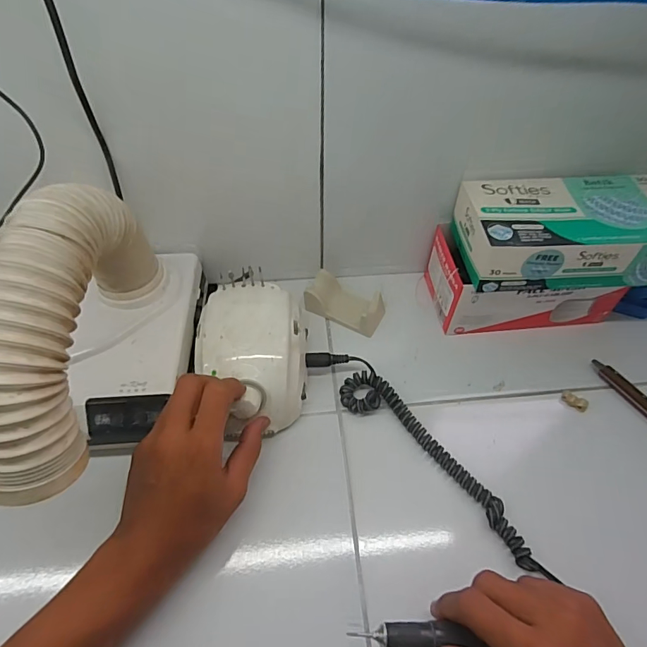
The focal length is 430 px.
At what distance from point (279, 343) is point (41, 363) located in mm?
194

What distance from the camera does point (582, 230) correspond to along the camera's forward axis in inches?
15.71

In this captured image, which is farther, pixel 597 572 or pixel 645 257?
pixel 597 572

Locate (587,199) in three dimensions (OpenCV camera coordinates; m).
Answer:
(0.274, -0.129, 0.433)

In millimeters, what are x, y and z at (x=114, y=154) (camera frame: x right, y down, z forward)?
(-195, -159, 401)

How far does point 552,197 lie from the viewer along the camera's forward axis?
43.3cm

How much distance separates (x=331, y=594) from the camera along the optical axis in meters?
0.35

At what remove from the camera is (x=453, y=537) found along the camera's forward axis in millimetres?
364

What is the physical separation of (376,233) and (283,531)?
1.103 feet

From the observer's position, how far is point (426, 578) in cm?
34.8

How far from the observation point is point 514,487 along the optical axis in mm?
632

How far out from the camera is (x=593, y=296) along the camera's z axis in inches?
18.48

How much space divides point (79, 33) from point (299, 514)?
41.9cm

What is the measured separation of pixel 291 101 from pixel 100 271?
0.755 feet

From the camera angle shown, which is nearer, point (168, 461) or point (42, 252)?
point (42, 252)

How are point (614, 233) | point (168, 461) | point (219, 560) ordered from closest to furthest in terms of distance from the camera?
point (168, 461) < point (219, 560) < point (614, 233)

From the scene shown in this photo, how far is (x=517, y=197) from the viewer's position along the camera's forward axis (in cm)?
43.3

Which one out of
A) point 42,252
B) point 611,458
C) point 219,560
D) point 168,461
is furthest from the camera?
point 611,458

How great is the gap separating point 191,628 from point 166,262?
33.2 centimetres

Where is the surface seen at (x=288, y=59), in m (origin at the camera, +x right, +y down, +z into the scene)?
(-0.029, -0.221, 0.353)

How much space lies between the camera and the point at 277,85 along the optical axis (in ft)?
1.21

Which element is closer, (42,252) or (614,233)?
(42,252)

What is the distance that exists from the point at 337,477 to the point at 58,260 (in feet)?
0.96
